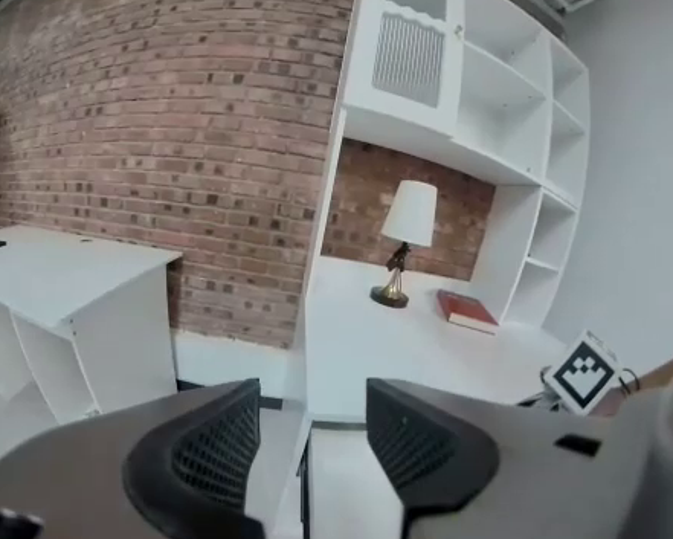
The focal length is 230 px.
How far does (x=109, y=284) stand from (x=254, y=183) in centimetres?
59.0

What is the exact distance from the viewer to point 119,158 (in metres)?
0.66

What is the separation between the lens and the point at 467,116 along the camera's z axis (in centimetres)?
75.8

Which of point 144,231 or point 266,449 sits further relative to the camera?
point 266,449

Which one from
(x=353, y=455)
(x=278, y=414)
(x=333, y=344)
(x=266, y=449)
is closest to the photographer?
(x=353, y=455)

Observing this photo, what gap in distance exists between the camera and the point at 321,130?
773 mm

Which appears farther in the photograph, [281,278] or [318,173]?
[281,278]

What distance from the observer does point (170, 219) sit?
0.78m

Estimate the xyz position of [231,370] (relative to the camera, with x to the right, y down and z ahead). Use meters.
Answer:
(-0.500, 0.494, 0.997)

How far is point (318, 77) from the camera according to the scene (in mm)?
705

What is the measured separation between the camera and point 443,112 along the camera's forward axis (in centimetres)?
50.5

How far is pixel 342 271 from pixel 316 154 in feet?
1.46

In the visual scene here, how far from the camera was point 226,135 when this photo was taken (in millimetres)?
725

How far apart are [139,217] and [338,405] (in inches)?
40.40

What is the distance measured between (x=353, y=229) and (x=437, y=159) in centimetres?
40.8

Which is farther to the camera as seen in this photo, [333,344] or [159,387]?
[159,387]

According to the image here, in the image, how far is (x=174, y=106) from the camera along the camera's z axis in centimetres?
65.0

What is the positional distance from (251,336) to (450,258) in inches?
38.42

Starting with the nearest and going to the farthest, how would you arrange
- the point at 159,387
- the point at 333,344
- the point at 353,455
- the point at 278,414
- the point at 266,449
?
the point at 353,455 < the point at 333,344 < the point at 159,387 < the point at 266,449 < the point at 278,414

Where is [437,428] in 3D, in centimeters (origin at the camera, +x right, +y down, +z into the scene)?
(3.0, 4.6, 5.8)

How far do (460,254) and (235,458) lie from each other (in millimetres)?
1121

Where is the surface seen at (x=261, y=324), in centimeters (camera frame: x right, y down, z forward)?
(-33.1, 24.8, 98.1)

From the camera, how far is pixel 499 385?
432mm
